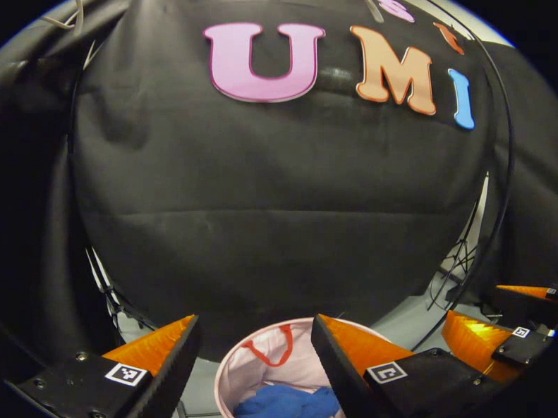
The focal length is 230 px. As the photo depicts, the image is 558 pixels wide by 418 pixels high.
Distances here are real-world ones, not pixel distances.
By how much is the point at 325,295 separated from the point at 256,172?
490 mm

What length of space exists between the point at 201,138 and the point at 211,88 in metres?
0.14

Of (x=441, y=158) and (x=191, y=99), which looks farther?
(x=441, y=158)

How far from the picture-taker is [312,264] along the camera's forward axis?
598 mm

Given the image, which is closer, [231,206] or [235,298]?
[231,206]

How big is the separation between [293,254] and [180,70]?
1.924ft

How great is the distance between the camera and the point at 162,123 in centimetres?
41.4

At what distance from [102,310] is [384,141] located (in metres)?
0.93

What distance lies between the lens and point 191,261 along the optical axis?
507mm

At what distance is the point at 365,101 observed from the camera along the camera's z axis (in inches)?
18.72

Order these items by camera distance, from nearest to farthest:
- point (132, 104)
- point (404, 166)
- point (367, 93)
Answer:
point (132, 104) < point (367, 93) < point (404, 166)

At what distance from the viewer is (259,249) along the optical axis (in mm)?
543

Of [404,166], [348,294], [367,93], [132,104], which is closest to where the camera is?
[132,104]

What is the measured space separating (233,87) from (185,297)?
0.63 meters

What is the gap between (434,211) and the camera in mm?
637

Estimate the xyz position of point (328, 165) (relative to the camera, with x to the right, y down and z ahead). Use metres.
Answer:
(0.117, -0.117, 0.513)

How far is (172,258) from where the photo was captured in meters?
0.49

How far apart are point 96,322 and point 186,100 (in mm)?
672

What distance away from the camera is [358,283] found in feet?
2.24

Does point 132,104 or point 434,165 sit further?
point 434,165

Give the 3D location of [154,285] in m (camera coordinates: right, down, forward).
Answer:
(-0.333, 0.235, 0.507)

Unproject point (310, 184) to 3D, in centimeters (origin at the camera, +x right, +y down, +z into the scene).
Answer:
(7.3, -6.5, 51.8)

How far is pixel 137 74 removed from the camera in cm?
35.4
